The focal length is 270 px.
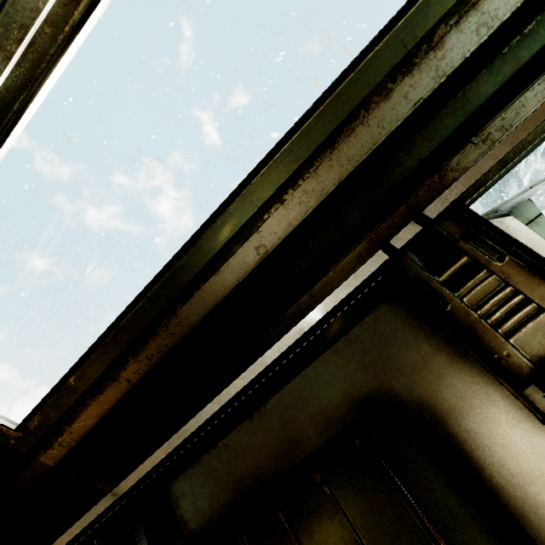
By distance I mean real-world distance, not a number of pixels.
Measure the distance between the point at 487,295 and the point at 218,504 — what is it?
131 centimetres

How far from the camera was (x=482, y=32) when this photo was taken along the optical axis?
2.69 feet

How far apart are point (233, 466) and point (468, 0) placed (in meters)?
1.81

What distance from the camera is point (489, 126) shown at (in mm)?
911

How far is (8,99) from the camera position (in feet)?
2.55

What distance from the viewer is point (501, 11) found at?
805mm

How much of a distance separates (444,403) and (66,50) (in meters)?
1.54

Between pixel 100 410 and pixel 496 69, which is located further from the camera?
pixel 100 410

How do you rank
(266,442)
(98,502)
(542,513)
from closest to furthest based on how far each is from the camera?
(542,513)
(266,442)
(98,502)

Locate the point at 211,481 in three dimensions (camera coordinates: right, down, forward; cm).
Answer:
(-27, 91, 119)

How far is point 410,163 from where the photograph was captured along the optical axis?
93cm

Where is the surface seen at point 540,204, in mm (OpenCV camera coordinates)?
(36241, -9161, 36875)

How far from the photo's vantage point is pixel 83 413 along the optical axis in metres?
1.17

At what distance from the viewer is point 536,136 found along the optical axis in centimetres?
93

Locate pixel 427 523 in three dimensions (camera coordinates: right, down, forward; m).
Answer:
(0.50, 0.80, 0.87)

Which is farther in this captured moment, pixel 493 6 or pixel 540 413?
pixel 493 6

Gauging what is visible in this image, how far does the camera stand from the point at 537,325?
74 centimetres

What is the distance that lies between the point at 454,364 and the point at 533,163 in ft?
196

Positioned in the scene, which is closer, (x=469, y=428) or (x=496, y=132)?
(x=469, y=428)

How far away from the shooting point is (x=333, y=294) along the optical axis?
1.07 metres

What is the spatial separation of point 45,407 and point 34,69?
1229 mm

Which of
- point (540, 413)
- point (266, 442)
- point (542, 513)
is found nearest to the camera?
point (540, 413)

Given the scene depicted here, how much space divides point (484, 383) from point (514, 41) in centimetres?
106
